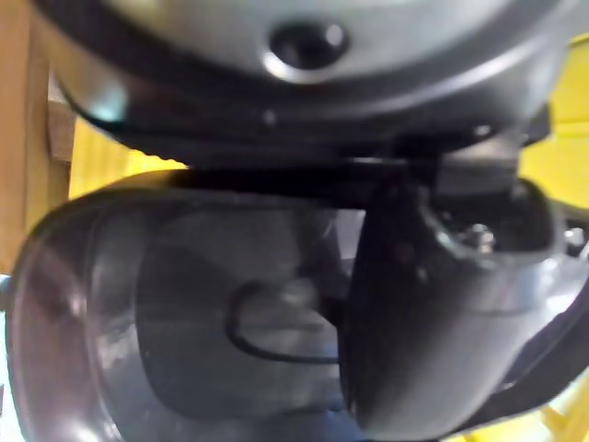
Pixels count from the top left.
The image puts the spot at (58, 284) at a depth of 9.2 cm.
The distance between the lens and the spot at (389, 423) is 7.2 cm.
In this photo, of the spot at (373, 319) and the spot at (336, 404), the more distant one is the spot at (336, 404).
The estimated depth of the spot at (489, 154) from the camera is 5.2 cm.
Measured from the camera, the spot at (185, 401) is 13.1 cm away.
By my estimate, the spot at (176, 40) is 4.0 cm from the camera.
